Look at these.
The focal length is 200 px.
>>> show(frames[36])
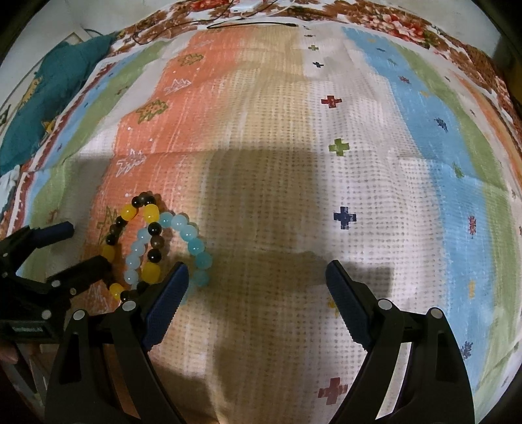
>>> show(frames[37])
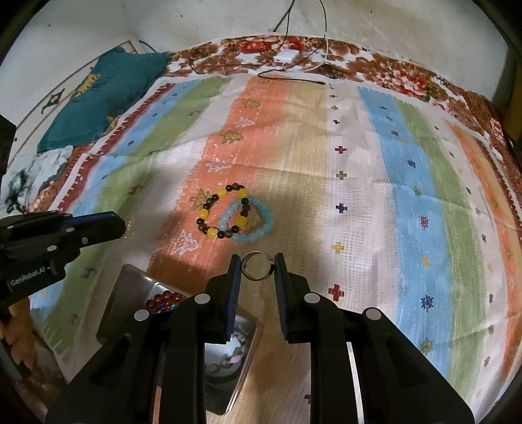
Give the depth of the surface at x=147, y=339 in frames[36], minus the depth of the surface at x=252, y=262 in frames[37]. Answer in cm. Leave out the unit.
-6.8

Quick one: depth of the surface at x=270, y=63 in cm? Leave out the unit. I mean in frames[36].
21.4

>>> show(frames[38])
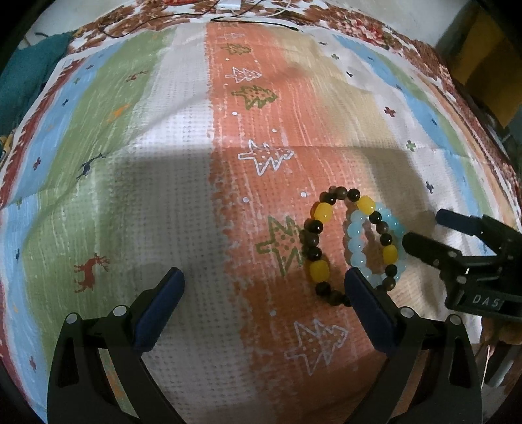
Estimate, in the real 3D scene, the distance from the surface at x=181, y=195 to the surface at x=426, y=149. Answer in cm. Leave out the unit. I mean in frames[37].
50.3

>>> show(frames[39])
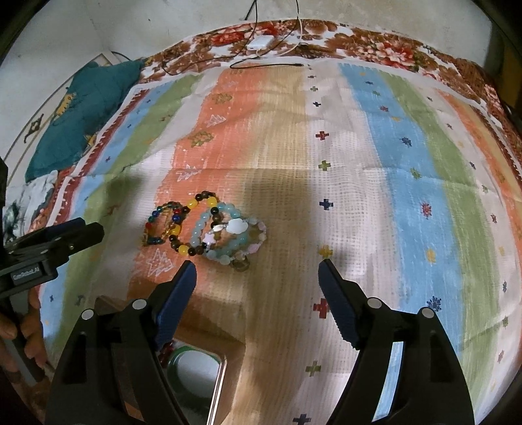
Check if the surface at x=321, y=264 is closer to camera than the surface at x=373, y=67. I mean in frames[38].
yes

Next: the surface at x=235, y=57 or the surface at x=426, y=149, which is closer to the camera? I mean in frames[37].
surface at x=426, y=149

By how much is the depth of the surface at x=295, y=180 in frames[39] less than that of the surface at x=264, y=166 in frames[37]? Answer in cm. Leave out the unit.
6.2

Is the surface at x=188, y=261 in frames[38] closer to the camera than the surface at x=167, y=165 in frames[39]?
yes

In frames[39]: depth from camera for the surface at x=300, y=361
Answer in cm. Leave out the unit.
14.4

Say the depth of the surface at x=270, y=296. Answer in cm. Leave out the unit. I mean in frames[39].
18.4

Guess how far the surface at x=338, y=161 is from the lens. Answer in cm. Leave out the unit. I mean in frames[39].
24.5

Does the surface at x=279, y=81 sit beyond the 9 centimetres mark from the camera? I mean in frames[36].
yes

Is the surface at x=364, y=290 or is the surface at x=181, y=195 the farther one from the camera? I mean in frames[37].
surface at x=181, y=195

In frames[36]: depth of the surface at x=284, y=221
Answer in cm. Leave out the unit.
12.9

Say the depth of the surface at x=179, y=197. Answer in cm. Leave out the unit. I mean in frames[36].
14.2

